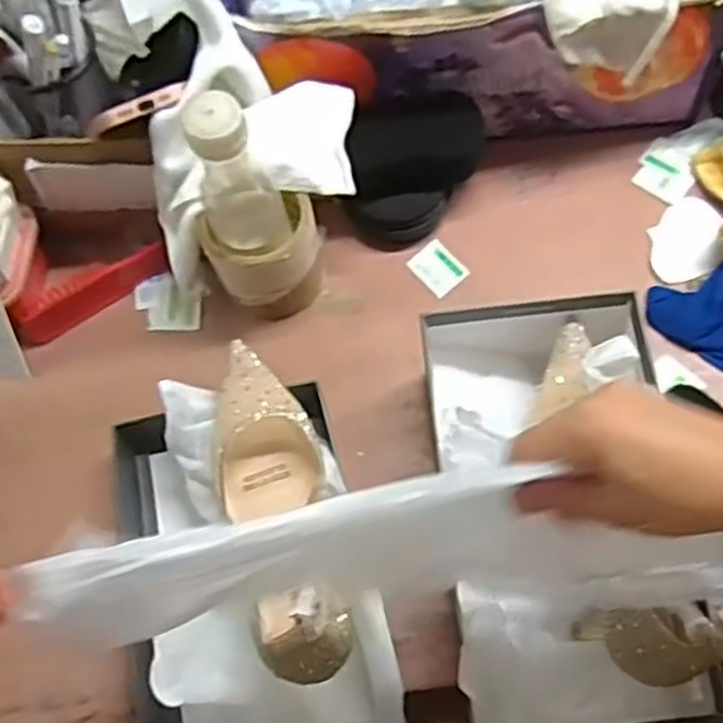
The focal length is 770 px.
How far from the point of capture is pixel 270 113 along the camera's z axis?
0.637m

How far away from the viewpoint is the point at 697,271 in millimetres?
647

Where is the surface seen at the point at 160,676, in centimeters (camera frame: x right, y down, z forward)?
(-13.2, 21.2, 49.8)

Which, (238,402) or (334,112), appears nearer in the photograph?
(238,402)

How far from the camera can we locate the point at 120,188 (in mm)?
677

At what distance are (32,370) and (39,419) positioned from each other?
59mm

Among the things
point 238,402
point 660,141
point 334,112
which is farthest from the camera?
point 660,141

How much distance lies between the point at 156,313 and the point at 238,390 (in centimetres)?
15.7

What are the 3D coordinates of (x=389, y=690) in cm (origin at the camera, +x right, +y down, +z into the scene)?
(1.9, 21.4, 47.1)

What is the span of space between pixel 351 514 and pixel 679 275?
1.464ft

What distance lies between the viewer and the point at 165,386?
0.582 meters

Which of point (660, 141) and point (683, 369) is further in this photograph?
point (660, 141)

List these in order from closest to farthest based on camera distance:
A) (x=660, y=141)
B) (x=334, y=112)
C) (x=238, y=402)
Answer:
(x=238, y=402) → (x=334, y=112) → (x=660, y=141)

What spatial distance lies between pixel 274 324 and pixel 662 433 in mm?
407

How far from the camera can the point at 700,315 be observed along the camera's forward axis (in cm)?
61.3

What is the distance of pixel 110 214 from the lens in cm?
72.0

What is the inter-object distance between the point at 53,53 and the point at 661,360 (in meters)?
0.526

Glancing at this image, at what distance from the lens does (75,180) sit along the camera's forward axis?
66.3 centimetres

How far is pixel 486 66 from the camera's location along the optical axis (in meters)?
0.650

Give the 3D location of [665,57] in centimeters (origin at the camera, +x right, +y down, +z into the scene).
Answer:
(24.8, -23.7, 65.2)

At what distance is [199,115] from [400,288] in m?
0.216

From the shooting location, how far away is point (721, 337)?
1.989ft

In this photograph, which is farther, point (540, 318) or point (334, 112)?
point (334, 112)
